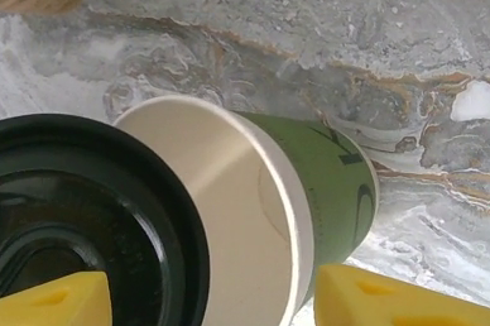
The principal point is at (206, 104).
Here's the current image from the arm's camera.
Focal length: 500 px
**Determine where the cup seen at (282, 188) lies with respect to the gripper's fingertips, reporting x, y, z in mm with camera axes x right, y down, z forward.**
19, -13, 39

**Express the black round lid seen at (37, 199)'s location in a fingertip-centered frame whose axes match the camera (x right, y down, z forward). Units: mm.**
-43, -12, 30

